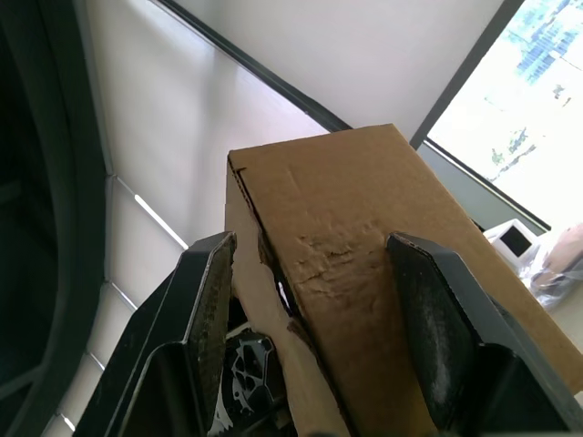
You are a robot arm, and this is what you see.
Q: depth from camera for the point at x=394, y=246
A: The depth is 4.0 in.
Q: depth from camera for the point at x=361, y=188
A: The depth is 4.8 in.
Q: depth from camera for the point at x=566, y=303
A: The depth is 16.9 in.
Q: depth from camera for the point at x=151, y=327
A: The depth is 2.5 in.
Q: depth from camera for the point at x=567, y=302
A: The depth is 16.8 in.
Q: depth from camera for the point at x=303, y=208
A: The depth is 4.4 in.
